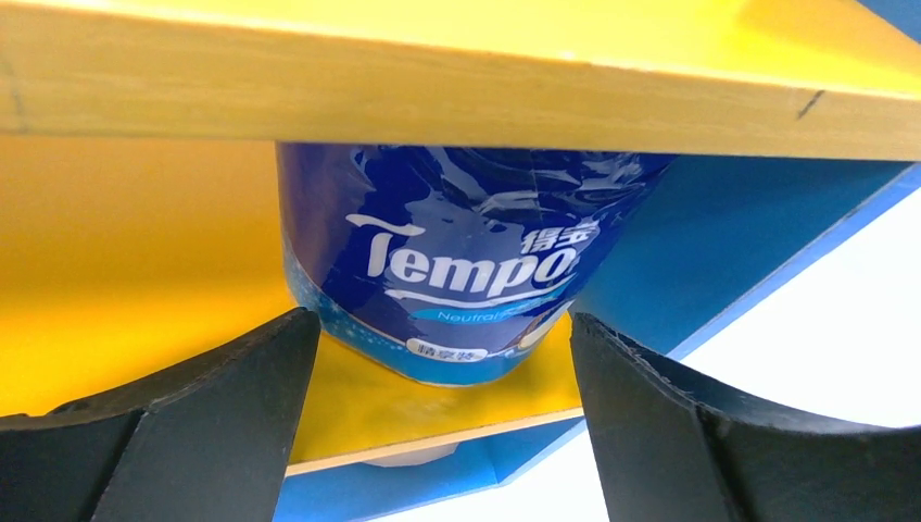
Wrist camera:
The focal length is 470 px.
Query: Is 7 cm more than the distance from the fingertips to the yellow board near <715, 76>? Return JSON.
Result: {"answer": false}
